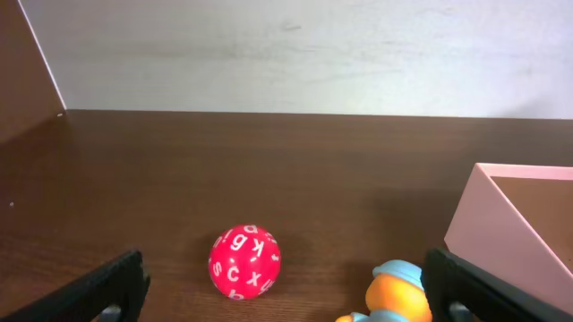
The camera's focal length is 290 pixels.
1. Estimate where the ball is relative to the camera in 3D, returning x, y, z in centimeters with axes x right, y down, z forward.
(-3.5, 7.6, 23.9)
